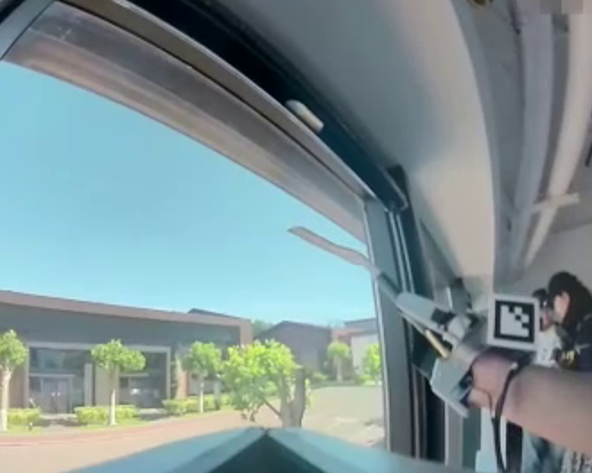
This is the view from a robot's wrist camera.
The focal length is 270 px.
- Measure how far the surface at column 442, row 153 and the surface at column 504, row 330 are from each other.
a) 574 mm
b) 78 mm
c) 151 mm
d) 295 mm
- a
- How much further from the camera does the surface at column 420, row 248 appear to be than the surface at column 282, row 110?
a) 271 mm
b) 190 mm
- a
- i need the depth for the surface at column 504, row 330
a) 259 mm
b) 140 mm
- a
- How far does the surface at column 323, row 61 lie from the point of view of this shot?
a) 258 mm
b) 478 mm
- b
- Depth reading at the surface at column 465, row 454?
a) 1462 mm
b) 936 mm
- a
- Of the surface at column 460, row 224 and the surface at column 442, row 153, is the latter farther from the camera?
a) No
b) Yes
- a
